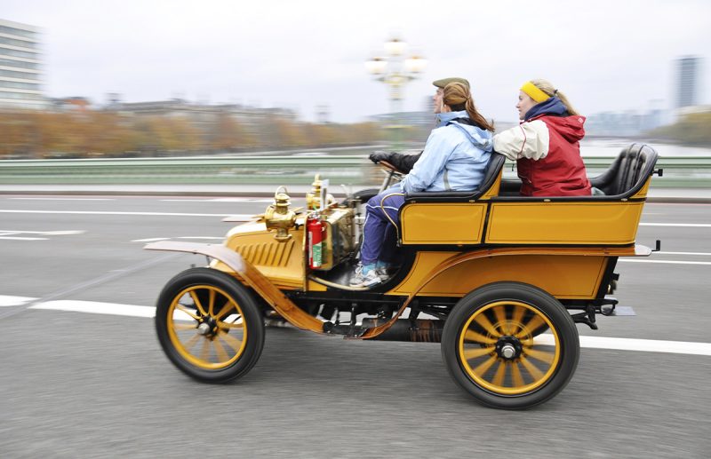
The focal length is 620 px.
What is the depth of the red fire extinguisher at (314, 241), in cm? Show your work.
Endpoints: (315, 214), (315, 269)
Physical span ≈ 31.1 cm
Apparent span = 269 - 214 = 55 px
Depth = focal length * physical span / apparent span = 620 * 31.1 / 55 = 350.6 cm
